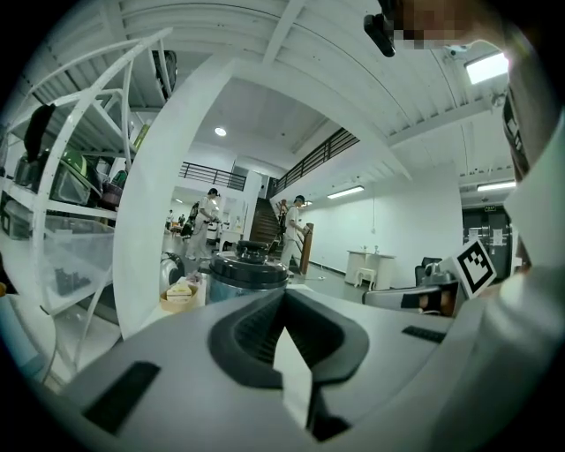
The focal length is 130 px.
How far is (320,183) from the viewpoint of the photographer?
360.4 centimetres

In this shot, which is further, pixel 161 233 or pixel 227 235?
pixel 227 235

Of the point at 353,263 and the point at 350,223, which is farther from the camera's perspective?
the point at 350,223

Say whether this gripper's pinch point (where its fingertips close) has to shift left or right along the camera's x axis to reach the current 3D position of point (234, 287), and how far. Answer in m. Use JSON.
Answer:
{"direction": "left", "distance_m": 0.120}

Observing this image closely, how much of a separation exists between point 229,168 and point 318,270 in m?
6.448

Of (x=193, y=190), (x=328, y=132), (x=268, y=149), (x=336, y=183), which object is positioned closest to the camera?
(x=336, y=183)

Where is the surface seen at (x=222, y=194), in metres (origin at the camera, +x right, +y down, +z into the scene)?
(-2.936, -1.459, 6.065)

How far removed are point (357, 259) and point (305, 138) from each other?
559.5cm

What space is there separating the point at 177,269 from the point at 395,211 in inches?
150.52

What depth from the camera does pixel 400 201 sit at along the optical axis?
2354 millimetres

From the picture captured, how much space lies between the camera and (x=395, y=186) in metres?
2.476

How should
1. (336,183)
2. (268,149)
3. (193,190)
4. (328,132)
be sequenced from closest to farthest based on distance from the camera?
(336,183) → (328,132) → (193,190) → (268,149)

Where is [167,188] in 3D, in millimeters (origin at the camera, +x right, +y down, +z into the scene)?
(-743, -232, 677)

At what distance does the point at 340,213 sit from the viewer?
13.149ft

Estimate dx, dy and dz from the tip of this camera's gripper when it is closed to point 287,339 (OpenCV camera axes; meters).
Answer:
(0.005, 0.311, 0.232)

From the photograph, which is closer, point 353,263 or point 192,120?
point 192,120

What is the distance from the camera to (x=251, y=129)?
17.437 ft

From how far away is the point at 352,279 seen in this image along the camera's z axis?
2678mm

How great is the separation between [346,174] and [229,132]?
5859 millimetres

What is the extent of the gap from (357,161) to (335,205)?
215.4 cm

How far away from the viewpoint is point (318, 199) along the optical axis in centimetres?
512.1

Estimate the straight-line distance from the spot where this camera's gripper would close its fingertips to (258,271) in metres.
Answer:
0.212

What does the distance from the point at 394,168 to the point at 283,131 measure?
4.935 meters

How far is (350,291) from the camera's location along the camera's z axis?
2164 millimetres

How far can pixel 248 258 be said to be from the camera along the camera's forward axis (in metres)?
0.372

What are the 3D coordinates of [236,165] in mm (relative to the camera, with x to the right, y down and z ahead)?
(-2665, -3356, 6939)

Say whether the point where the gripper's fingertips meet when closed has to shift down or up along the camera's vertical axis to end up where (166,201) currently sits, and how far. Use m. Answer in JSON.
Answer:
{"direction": "up", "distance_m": 0.203}
